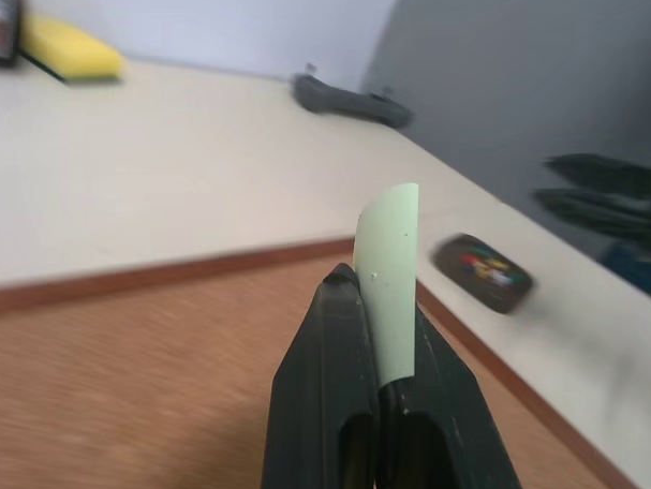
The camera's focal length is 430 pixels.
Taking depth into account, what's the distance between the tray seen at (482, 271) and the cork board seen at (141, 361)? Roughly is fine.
Around 32 cm
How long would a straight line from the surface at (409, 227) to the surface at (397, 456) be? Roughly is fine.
Around 4 cm
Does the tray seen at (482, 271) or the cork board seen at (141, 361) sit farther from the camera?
The tray
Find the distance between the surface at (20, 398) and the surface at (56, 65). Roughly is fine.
Around 39 cm
